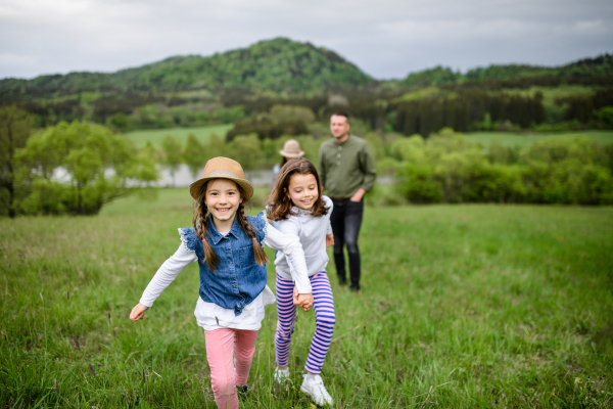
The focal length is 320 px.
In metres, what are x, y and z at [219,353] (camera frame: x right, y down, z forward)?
(-0.58, 0.98, 2.12)

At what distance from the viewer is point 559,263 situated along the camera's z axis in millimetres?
6676

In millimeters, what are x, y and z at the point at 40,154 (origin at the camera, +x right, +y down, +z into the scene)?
(-12161, -2264, 14648)

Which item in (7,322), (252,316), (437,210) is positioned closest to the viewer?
(252,316)

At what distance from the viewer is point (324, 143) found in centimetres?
526

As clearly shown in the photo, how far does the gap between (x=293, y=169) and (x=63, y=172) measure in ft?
65.7

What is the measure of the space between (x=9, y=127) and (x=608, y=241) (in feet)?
64.1

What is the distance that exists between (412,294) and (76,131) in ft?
66.7

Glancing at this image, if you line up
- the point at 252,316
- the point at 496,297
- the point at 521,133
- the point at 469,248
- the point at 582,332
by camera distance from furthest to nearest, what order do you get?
the point at 521,133 → the point at 469,248 → the point at 496,297 → the point at 582,332 → the point at 252,316

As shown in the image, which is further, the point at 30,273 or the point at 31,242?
the point at 31,242

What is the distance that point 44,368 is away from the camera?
2619mm

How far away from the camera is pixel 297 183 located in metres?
2.71

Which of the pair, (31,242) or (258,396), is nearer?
(258,396)

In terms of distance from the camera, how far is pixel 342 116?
16.6 feet

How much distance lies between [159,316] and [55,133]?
17664 mm

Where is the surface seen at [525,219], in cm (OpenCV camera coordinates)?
(997, 67, 1459)

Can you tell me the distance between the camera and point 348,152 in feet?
17.1

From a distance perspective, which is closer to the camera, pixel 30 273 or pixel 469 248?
pixel 30 273

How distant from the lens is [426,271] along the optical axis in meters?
6.23

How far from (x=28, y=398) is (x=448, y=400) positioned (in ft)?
10.5

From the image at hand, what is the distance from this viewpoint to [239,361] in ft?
8.07

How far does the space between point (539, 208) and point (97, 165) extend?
99.7 feet

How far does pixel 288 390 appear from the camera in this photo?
2.43 meters
